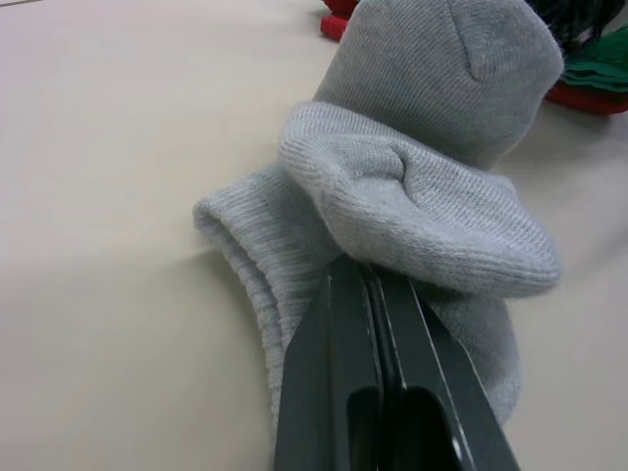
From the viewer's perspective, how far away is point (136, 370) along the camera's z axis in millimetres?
87

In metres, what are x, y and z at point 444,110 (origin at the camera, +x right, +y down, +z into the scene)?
(0.039, -0.037, 0.115)

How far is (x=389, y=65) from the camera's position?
0.11m

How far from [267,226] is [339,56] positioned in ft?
0.21

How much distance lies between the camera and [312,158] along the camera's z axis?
8.3cm

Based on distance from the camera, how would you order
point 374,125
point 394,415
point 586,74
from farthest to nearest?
point 586,74, point 374,125, point 394,415

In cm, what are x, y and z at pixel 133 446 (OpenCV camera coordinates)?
(-3.6, 4.3, 7.6)

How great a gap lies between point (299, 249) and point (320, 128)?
0.03 m

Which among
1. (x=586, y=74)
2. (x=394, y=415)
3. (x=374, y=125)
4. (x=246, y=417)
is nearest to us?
(x=394, y=415)

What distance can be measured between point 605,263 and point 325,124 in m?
0.13

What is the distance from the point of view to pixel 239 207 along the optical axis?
0.344 ft

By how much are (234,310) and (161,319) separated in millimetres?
18

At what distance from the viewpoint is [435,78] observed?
0.11 m

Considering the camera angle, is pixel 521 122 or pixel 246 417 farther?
pixel 521 122

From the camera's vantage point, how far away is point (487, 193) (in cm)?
9.2

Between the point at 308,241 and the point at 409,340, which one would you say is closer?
the point at 409,340

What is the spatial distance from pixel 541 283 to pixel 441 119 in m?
0.07

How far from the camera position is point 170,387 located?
0.09m

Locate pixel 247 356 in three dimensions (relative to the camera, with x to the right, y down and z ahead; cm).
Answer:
(-1.6, 2.9, 9.1)

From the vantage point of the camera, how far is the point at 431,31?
0.346 feet

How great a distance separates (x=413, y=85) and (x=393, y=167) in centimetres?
3.2

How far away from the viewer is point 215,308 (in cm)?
9.8

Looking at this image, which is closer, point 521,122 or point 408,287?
point 408,287
